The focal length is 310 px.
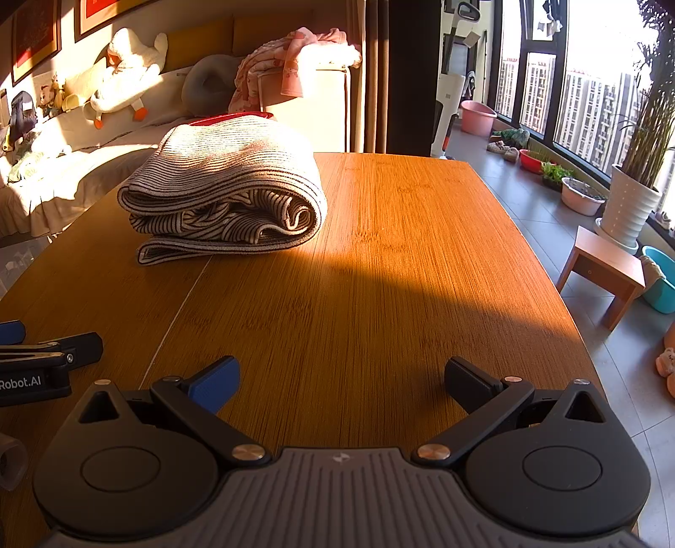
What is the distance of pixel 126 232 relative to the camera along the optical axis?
0.889 ft

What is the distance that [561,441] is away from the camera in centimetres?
5.0

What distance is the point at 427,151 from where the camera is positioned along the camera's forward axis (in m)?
1.351

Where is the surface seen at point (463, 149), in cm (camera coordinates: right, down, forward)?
(104.3, -116.3, 237.2)

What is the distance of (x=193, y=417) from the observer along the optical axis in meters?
0.068

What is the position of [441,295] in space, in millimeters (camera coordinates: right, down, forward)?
(66, 6, 199)

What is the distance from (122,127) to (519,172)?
2656 millimetres

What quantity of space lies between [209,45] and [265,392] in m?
1.698

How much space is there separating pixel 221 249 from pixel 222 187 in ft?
0.150

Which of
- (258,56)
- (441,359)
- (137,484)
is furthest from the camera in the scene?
(258,56)

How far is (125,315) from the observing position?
0.183 meters

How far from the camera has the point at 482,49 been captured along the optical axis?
106.84 inches

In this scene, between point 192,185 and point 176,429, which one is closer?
point 176,429

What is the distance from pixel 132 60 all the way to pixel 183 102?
561 millimetres

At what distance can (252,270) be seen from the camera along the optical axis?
0.718 feet

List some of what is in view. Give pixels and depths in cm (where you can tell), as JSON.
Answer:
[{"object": "small wooden stool", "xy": [603, 269], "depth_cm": 81.3}, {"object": "potted plant", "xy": [633, 202]}]

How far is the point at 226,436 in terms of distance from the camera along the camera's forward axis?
62 mm

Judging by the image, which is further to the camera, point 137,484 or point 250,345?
point 250,345
